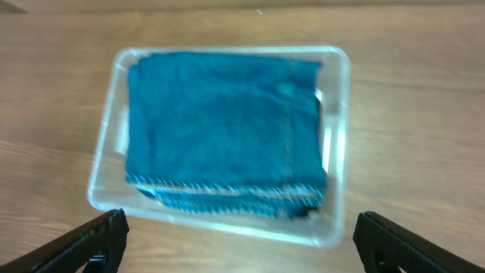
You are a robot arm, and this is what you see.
| fingertips → the container at column 338, row 136 (millimetres) | 277 |
| left or right from the jaws to the jeans at column 223, row 121 | left |
| TCP advance needed to reach the jeans at column 223, row 121 (millimetres) | 281 |
